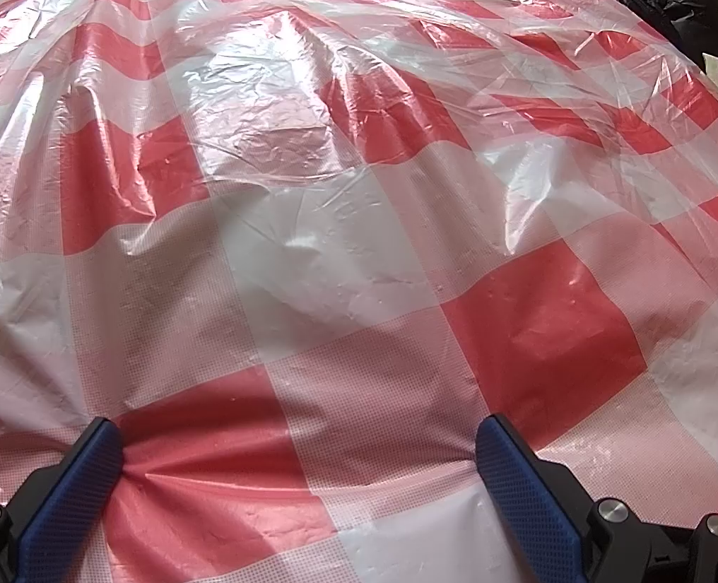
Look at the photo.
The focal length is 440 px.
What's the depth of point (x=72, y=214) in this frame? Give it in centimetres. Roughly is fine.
12cm

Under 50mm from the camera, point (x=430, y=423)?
No

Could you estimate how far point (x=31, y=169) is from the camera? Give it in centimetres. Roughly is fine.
12cm

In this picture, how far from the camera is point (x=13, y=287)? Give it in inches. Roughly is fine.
4in

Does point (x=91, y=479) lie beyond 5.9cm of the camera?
Yes

